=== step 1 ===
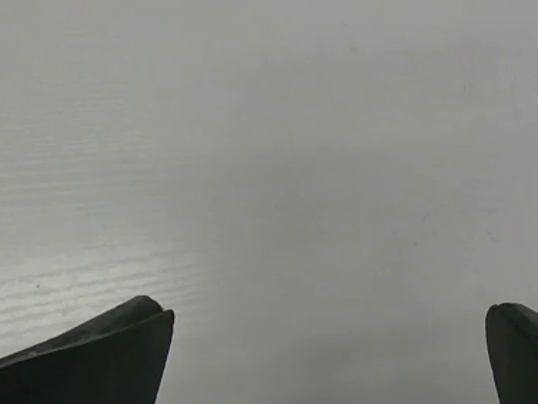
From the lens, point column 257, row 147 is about 0.29 meters away.
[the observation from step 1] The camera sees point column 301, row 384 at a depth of 0.26 meters.
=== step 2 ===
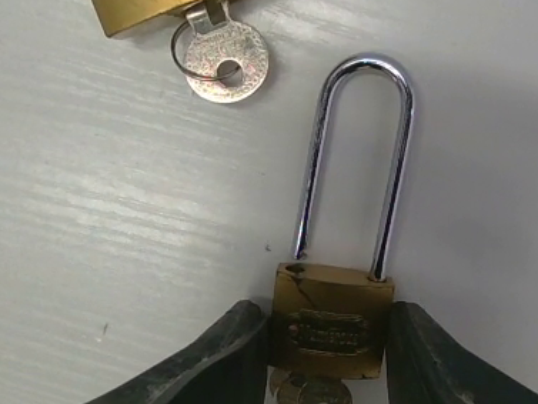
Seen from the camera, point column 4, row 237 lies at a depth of 0.15 meters.
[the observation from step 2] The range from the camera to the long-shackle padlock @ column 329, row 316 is 0.14 meters.
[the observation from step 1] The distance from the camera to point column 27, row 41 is 0.29 meters.
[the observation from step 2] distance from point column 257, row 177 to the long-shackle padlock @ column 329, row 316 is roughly 0.04 meters
